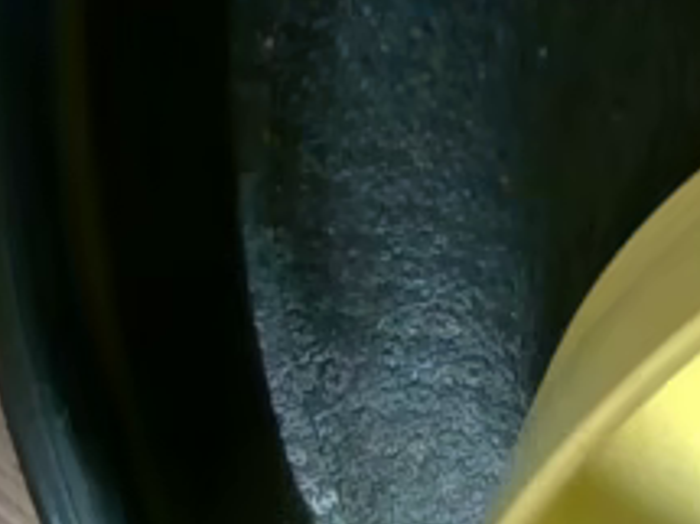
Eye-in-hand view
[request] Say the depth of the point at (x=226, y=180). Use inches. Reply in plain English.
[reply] Around 4.2 inches.
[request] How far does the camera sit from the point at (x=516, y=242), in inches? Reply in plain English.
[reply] It's about 4.2 inches away.
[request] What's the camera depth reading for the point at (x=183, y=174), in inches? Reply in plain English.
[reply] The depth is 4.1 inches.
